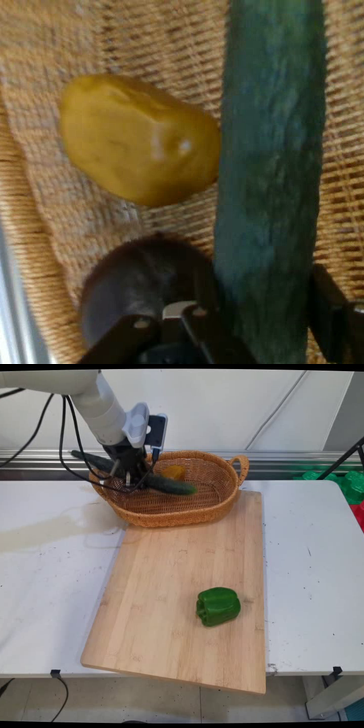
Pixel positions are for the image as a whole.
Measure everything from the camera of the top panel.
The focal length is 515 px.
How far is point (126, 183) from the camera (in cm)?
26.4
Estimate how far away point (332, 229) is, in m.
0.267
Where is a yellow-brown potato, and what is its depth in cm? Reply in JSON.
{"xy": [136, 138], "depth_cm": 25.7}
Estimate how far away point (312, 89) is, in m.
0.151
